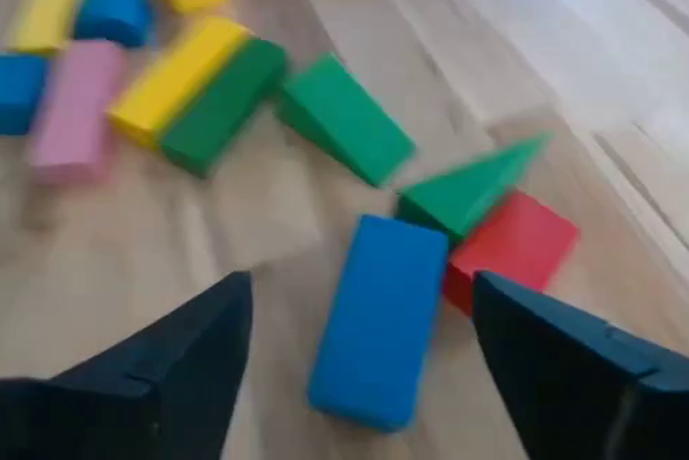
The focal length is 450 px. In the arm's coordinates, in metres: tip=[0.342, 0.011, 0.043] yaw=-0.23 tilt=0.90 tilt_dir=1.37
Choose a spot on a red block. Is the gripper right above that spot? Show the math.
Red block: pixel (512, 245)
Where the gripper would land: (363, 321)
Gap right in the image ≈ 0.053 m
Gap up in the image ≈ 0.030 m
Image right, in the arm's axes = (cos(yaw), sin(yaw)) = (cos(-0.23), sin(-0.23)) = (0.974, -0.228)
Image up, in the arm's axes = (-sin(yaw), cos(yaw)) = (0.228, 0.974)
Move = gap right * image right + gap up * image up = 0.053 * (0.974, -0.228) + 0.030 * (0.228, 0.974) = (0.058, 0.017) m
Target = tip + move = (0.342, 0.011) + (0.058, 0.017) = (0.400, 0.028) m
Length of the move = sqrt(0.058^2 + 0.017^2) = 0.060 m
Lined up (within 0.02 m)? 0.060 >= 0.02, so no
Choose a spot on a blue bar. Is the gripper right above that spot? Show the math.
Blue bar: pixel (379, 321)
Where the gripper would land: (363, 321)
Gap right in the image ≈ 0.004 m
Gap up in the image ≈ 0.000 m
Image right, in the arm's axes = (cos(yaw), sin(yaw)) = (cos(-0.23), sin(-0.23)) = (0.974, -0.228)
Image up, in the arm's axes = (-sin(yaw), cos(yaw)) = (0.228, 0.974)
Move = gap right * image right + gap up * image up = 0.004 * (0.974, -0.228) + 0.000 * (0.228, 0.974) = (0.004, -0.001) m
Target = tip + move = (0.342, 0.011) + (0.004, -0.001) = (0.346, 0.010) m
Length of the move = sqrt(0.004^2 + (-0.001)^2) = 0.004 m
Lined up (within 0.02 m)? 0.004 < 0.02, so yes
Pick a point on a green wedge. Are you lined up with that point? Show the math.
Green wedge: pixel (468, 187)
Where the gripper would land: (363, 321)
Gap right in the image ≈ 0.038 m
Gap up in the image ≈ 0.048 m
Image right, in the arm's axes = (cos(yaw), sin(yaw)) = (cos(-0.23), sin(-0.23)) = (0.974, -0.228)
Image up, in the arm's axes = (-sin(yaw), cos(yaw)) = (0.228, 0.974)
Move = gap right * image right + gap up * image up = 0.038 * (0.974, -0.228) + 0.048 * (0.228, 0.974) = (0.048, 0.038) m
Target = tip + move = (0.342, 0.011) + (0.048, 0.038) = (0.390, 0.049) m
Length of the move = sqrt(0.048^2 + 0.038^2) = 0.061 m
Lined up (within 0.02 m)? 0.061 >= 0.02, so no
